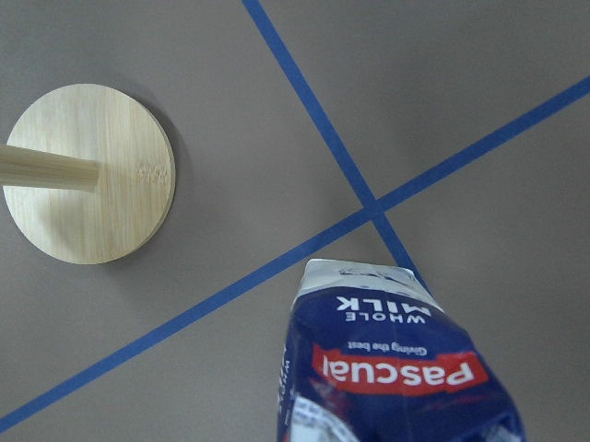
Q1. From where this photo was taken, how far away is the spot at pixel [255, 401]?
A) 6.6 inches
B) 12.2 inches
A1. B) 12.2 inches

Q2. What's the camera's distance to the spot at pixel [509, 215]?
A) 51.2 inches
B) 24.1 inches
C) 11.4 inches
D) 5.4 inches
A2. C) 11.4 inches

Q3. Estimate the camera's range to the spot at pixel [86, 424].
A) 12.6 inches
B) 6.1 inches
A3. A) 12.6 inches

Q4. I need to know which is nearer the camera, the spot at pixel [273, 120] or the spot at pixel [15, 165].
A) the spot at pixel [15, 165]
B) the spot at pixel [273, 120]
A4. A) the spot at pixel [15, 165]

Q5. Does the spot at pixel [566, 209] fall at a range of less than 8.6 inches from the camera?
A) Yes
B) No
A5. B) No

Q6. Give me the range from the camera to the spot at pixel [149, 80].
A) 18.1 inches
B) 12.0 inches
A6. B) 12.0 inches

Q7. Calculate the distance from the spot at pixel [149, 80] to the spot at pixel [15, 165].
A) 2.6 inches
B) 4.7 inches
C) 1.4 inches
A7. B) 4.7 inches

